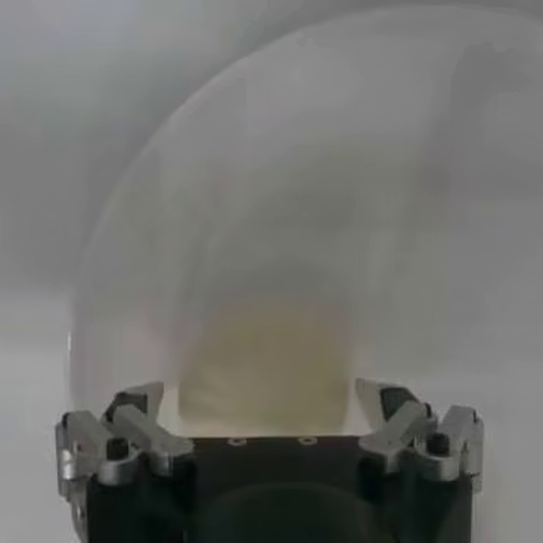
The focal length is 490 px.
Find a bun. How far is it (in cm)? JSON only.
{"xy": [266, 369], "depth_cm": 25.5}
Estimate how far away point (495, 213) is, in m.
0.224
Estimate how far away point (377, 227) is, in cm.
22.7
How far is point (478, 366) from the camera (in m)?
0.236
